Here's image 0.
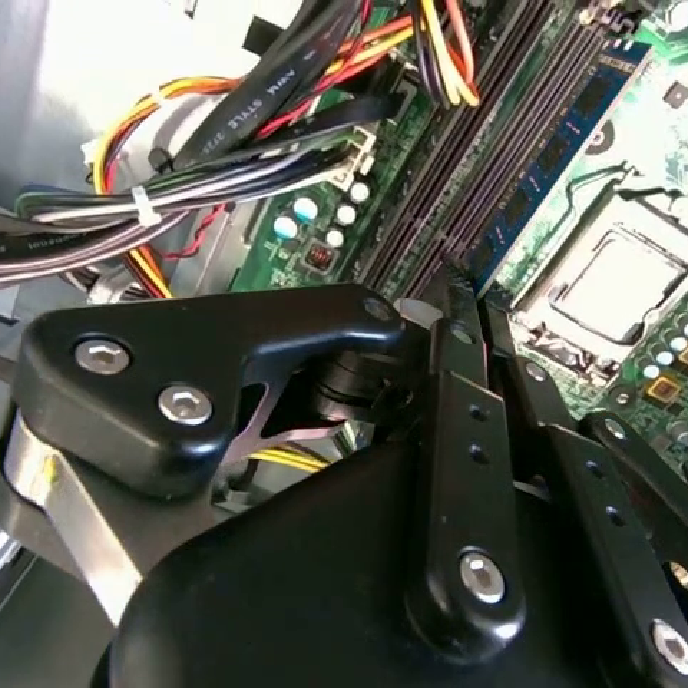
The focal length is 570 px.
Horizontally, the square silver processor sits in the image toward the right.
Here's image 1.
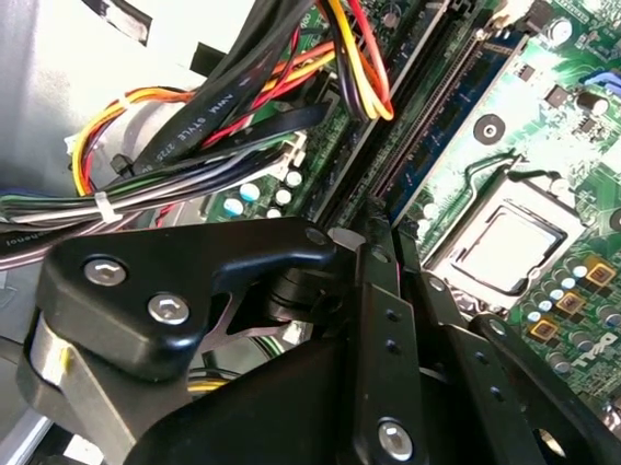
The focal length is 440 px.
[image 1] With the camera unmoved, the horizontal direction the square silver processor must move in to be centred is left.
